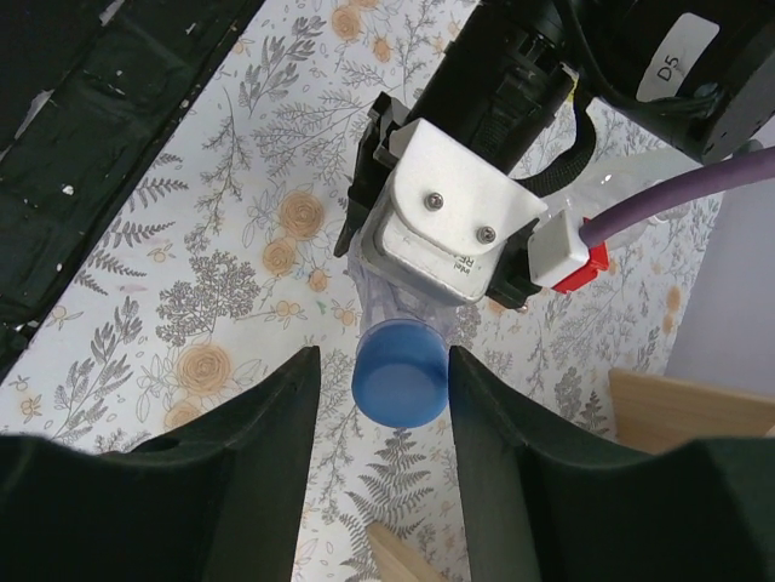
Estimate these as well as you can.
The blue cap near [402, 363] sideways from the fingers: how far? Use centimetres. Reply in plain English. 0.6 cm right, approximately.
